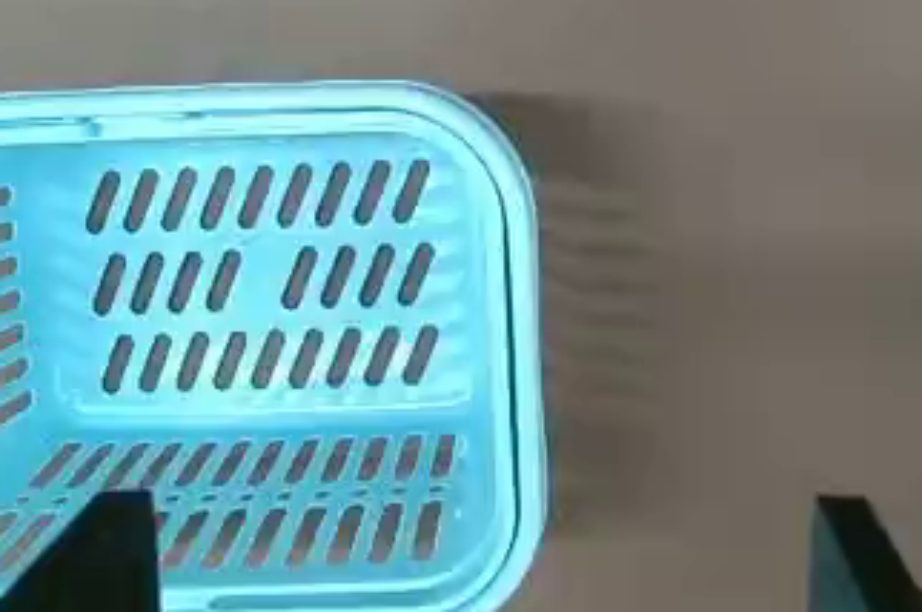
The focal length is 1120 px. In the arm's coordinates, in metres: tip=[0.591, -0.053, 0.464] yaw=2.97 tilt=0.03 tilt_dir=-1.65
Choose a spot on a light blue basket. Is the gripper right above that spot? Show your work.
Light blue basket: at (147, 112)
Going straight down, the gripper lands at: (551, 167)
Error right in the image ~ -0.156 m
Error up in the image ~ 0.040 m
Image right, in the arm's axes = (cos(yaw), sin(yaw)) = (cos(2.97), sin(2.97)) = (-0.985, 0.171)
Image up, in the arm's axes = (-sin(yaw), cos(yaw)) = (-0.171, -0.985)
Move = error right * image right + error up * image up = -0.156 * (-0.985, 0.171) + 0.040 * (-0.171, -0.985) = (0.147, -0.066) m
Target = tip + move = (0.591, -0.053) + (0.147, -0.066) = (0.738, -0.119) m
Distance to move = sqrt(0.147**2 + (-0.066)**2) = 0.161 m
Lined up (within 0.02 m)? 0.161 >= 0.02, so no
